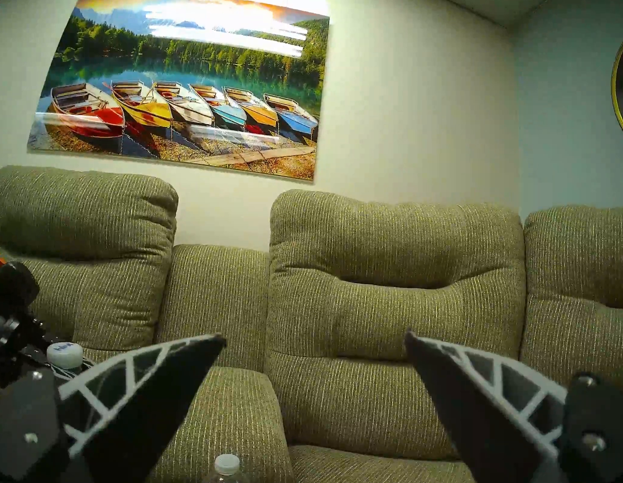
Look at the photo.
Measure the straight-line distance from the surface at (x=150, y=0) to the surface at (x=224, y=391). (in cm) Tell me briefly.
About 156.2 cm, straight-line.
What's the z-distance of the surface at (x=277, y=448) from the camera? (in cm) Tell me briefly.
Estimated at 38.8 cm.
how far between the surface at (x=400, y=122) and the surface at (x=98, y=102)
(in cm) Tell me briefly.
Roughly 128.5 cm in a straight line.
